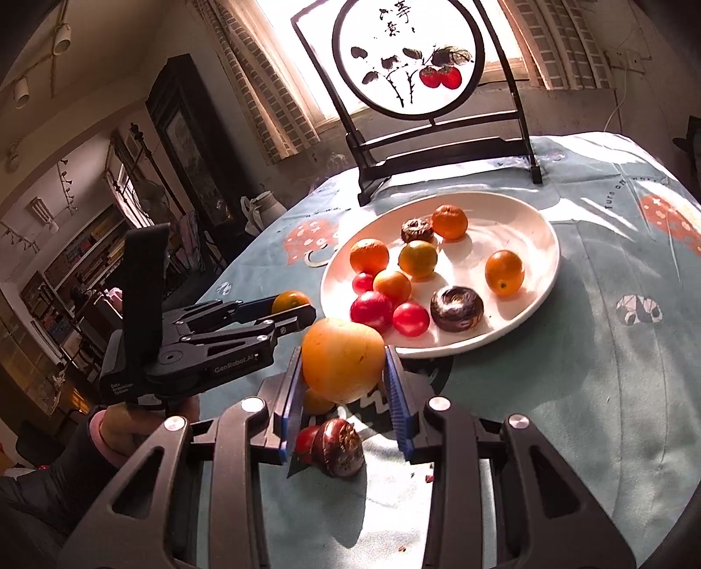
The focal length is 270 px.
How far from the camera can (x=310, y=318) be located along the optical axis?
0.225m

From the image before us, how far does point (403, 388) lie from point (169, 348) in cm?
14.0

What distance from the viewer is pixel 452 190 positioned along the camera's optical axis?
1.314 feet

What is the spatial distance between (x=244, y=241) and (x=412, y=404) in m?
1.855

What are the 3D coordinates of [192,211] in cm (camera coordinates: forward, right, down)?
(176.3, -118.7, -56.6)

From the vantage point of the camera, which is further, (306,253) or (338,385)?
(306,253)

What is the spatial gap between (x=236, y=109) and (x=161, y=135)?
0.728 m

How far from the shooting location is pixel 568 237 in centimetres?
21.9

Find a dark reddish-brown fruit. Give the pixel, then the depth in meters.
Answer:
(340, 447), 0.149 meters

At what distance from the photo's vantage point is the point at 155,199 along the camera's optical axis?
188.5cm

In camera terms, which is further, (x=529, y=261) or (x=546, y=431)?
(x=529, y=261)

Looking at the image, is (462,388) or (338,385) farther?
(462,388)

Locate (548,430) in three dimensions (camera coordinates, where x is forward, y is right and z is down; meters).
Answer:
(0.116, 0.127, 0.092)

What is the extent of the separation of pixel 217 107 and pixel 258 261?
1464mm

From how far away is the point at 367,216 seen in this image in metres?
0.460

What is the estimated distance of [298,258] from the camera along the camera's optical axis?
45.2 cm

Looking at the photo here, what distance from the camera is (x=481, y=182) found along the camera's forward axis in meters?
0.390

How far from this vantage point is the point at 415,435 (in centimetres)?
7.1
